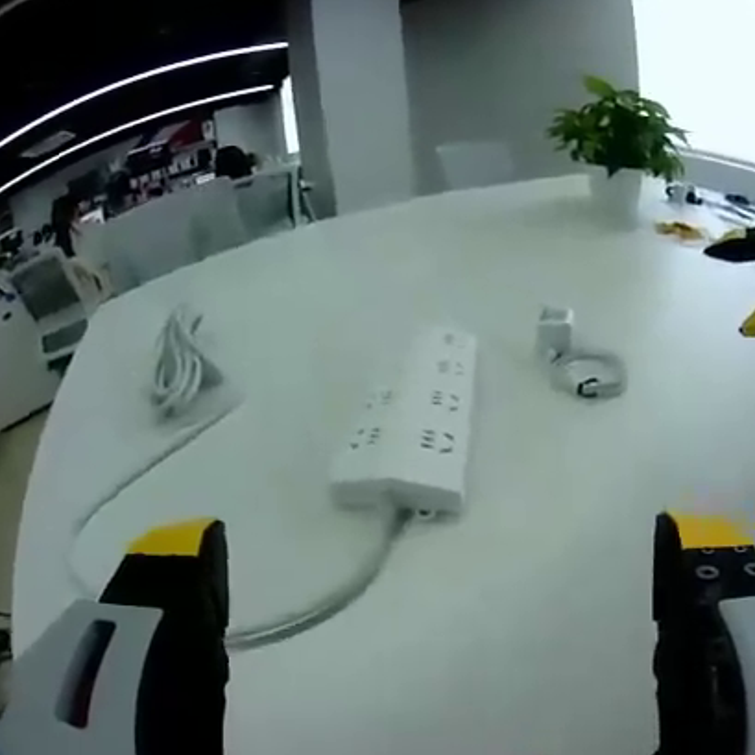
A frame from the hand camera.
Which image half, right or left, should the arm drop a lid in so it is on the other side from the potted plant?

left

Someone sharing the camera's viewpoint is told to glance toward the potted plant. With 12 o'clock straight ahead, should they glance nearer 9 o'clock or 3 o'clock?

3 o'clock

If the picture were mirrored top-to-bottom, would the white power strip then sit nearer the top edge than the potted plant?

yes

If a ripple spread out evenly in all directions from the camera, which object would it pass second, the white power strip or the potted plant?

the potted plant

